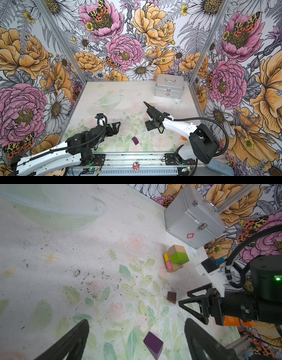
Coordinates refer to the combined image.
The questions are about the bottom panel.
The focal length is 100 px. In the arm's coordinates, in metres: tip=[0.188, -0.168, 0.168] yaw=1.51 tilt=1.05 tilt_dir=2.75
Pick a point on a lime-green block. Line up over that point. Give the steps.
Lime-green block: at (179, 258)
Spot straight below the gripper: (99, 326)
Offset right in the picture ≈ 0.214 m
Offset up in the picture ≈ 0.191 m
Picture right, in the arm's axes = (cos(yaw), sin(yaw)) = (cos(1.51), sin(1.51)) = (0.061, 0.998)
Picture up, in the arm's axes = (-sin(yaw), cos(yaw)) = (-0.998, 0.061)
Move = offset right × picture right + offset up × picture up = 0.214 × (0.061, 0.998) + 0.191 × (-0.998, 0.061) = (-0.178, 0.225) m
New position = tip + move = (0.188, -0.168) + (-0.178, 0.225) = (0.010, 0.057) m
Length of the move = √((-0.178)² + 0.225²) = 0.287 m
Lined up before the move (within 0.02 m)? 0.287 ≥ 0.02, so no
